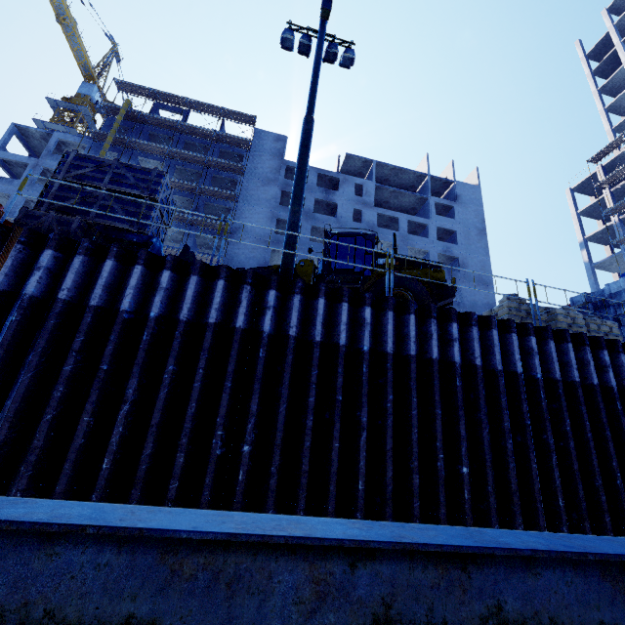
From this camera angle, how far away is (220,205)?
34.5m

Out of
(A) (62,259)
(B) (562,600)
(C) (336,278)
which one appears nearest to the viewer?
(B) (562,600)

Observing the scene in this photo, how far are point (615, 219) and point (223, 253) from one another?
44.0 meters

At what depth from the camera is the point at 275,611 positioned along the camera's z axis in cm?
119

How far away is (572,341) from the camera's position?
7.54m

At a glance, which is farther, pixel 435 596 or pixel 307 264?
pixel 307 264

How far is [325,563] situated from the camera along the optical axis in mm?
1279

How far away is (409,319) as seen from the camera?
21.7 feet

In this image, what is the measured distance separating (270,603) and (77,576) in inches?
27.5

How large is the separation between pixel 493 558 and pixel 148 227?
8.07 meters

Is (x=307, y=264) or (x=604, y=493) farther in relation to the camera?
(x=307, y=264)

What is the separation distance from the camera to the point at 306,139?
28.8 ft

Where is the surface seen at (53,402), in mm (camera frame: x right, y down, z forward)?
(-3964, 1381, 4777)

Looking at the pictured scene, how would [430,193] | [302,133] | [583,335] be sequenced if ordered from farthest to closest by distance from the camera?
[430,193] > [302,133] > [583,335]

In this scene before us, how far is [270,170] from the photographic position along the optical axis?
3756 cm

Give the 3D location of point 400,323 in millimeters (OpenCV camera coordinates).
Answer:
(1894, 241, 6695)

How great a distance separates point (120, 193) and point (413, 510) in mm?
8949

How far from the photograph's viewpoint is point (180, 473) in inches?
189

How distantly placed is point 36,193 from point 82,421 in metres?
37.2

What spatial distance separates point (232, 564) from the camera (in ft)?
3.99

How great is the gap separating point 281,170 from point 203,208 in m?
10.4

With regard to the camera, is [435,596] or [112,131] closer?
[435,596]

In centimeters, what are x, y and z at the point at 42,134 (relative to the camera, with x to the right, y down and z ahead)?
(-2892, -1909, 3347)
